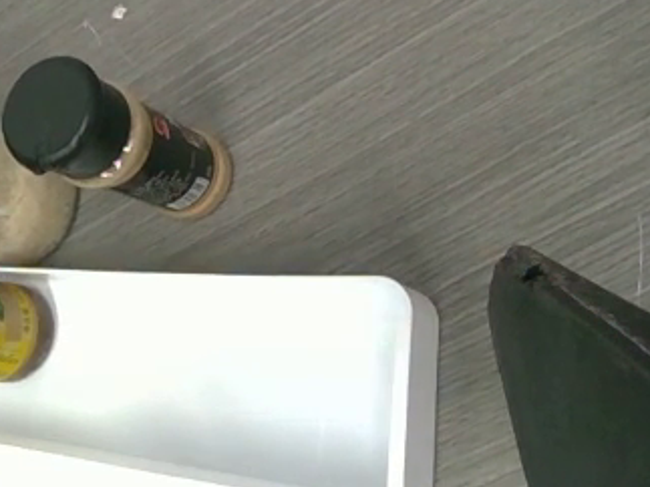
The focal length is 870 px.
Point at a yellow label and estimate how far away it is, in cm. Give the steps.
Location: (13, 318)
Edges: (2, 378), (23, 288)
Size in the image = √((23 - 2)² + (378 - 288)²) = 92 px
Actual size ≈ 4.0 cm
Depth = focal length × actual size / size in the image = 870 × 4.0 / 92 = 37.8 cm
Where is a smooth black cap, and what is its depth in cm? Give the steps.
Location: (67, 109)
Edges: (15, 83), (113, 162)
Size in the image = √((113 - 15)² + (162 - 83)²) = 126 px
Actual size ≈ 4.4 cm
Depth = focal length × actual size / size in the image = 870 × 4.4 / 126 = 30.4 cm
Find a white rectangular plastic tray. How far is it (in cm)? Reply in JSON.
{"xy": [192, 479], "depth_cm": 33.4}
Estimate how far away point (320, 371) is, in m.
0.34
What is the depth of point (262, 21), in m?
0.39
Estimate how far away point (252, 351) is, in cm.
35.2
